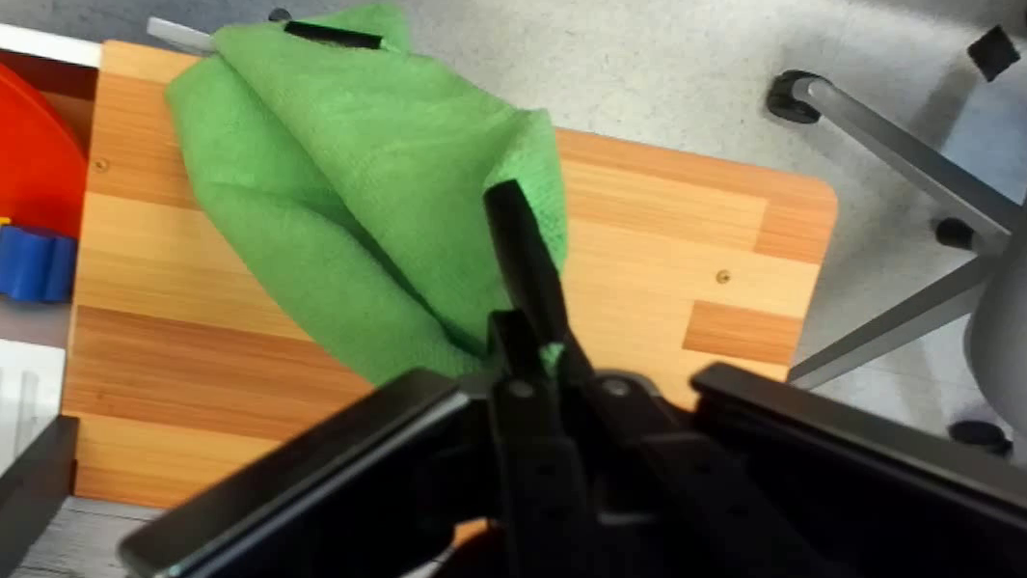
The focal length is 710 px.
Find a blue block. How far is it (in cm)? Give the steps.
Position in the image: (37, 254)
Edges: (26, 300), (37, 228)
Span in pixels = √((37 − 26)² + (300 − 228)²) = 73 px
Actual span ≈ 4.4 cm
Depth = focal length × actual span / span in pixels = 710 × 4.4 / 73 = 42.8 cm
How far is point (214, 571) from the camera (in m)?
0.085
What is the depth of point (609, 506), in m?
0.102
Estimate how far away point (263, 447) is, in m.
0.401
